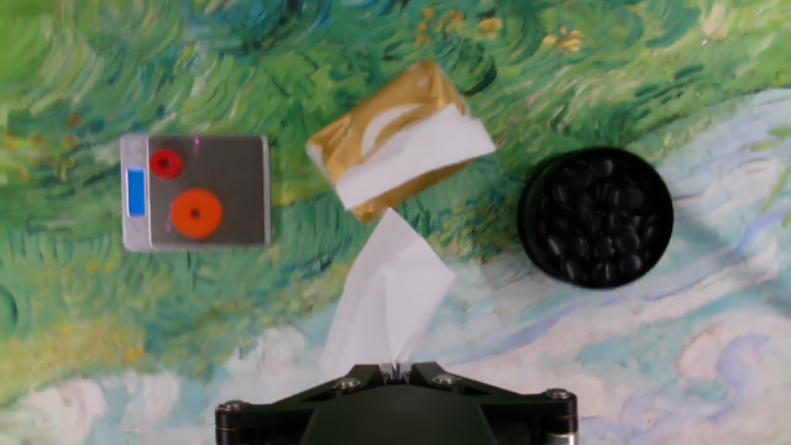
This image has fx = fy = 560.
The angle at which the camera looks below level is 85°.
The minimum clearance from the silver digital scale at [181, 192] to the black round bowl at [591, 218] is 230 mm.
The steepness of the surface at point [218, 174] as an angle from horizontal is 2°.
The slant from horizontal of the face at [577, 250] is 6°.
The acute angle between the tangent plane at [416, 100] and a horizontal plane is 28°.
